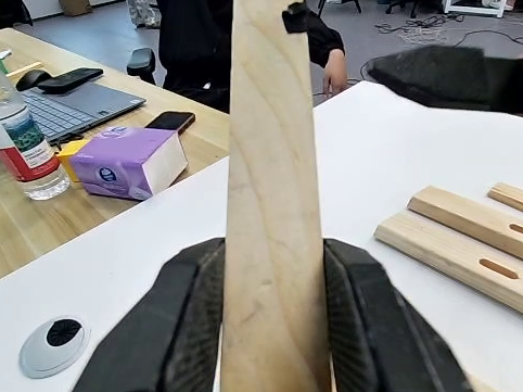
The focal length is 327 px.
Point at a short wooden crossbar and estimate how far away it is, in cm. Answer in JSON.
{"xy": [273, 179], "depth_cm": 9.7}
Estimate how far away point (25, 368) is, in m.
0.284
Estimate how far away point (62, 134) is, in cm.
62.5
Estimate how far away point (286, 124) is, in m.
0.103
